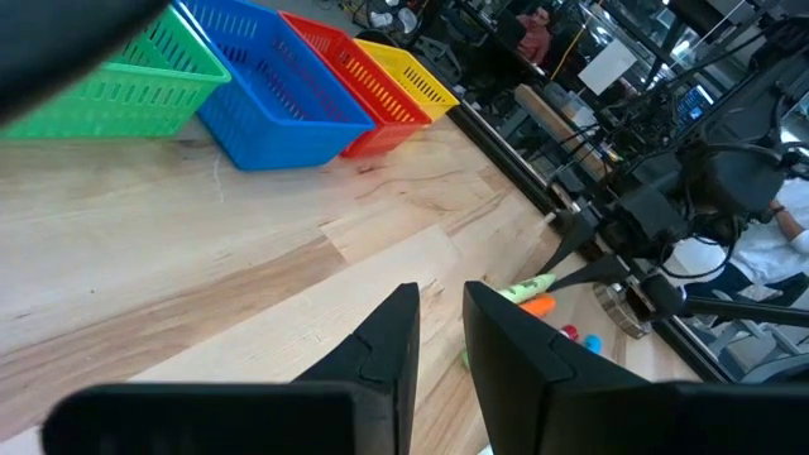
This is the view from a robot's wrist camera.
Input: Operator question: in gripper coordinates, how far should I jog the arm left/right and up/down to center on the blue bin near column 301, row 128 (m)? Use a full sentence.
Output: The alignment correction needed for the blue bin near column 301, row 128 in gripper coordinates is 0.080 m left and 0.027 m up.
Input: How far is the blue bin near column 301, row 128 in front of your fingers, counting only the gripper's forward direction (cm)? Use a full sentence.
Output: The forward offset of the blue bin near column 301, row 128 from the gripper's fingertips along the approach axis is 17.7 cm.
